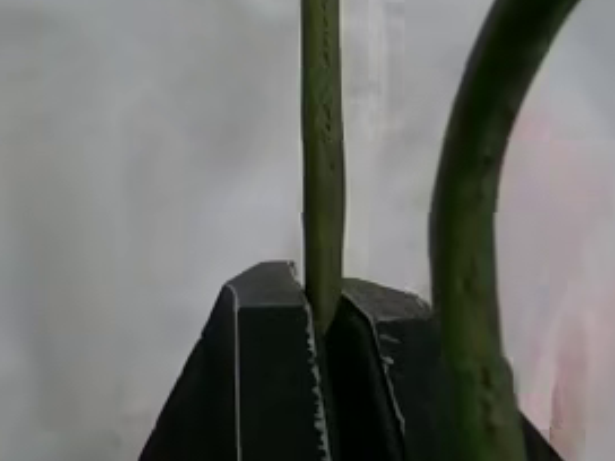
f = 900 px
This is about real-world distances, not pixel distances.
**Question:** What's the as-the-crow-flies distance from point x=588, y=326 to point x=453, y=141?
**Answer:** ~19.9 cm

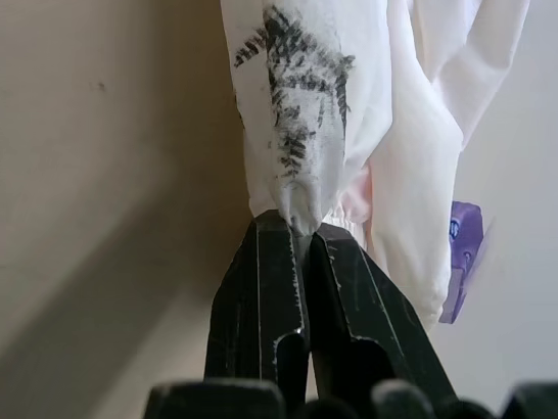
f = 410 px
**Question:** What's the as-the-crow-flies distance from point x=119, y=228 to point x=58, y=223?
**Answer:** ~1.3 cm

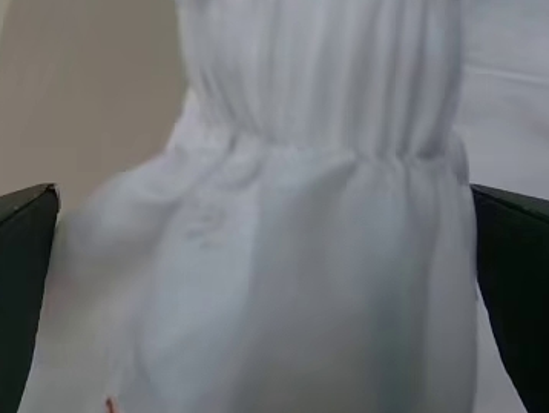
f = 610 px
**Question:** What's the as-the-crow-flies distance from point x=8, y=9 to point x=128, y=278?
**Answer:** ~34.0 cm

